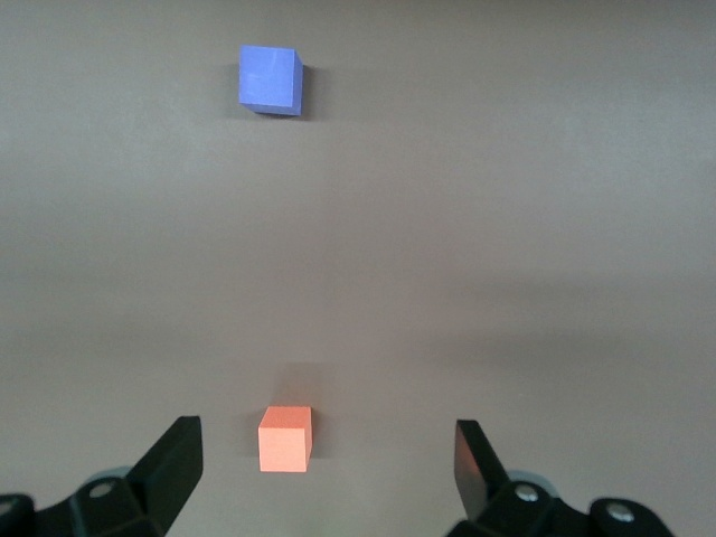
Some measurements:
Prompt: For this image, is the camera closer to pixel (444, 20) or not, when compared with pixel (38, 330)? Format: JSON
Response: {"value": true}

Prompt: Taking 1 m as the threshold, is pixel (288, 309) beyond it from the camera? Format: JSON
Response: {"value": false}

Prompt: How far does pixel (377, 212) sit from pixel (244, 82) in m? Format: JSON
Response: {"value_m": 0.215}

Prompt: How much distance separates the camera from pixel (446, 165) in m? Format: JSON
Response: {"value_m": 0.540}

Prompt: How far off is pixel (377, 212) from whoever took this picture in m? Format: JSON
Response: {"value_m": 0.553}

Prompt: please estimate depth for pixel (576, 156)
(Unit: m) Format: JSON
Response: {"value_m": 0.536}

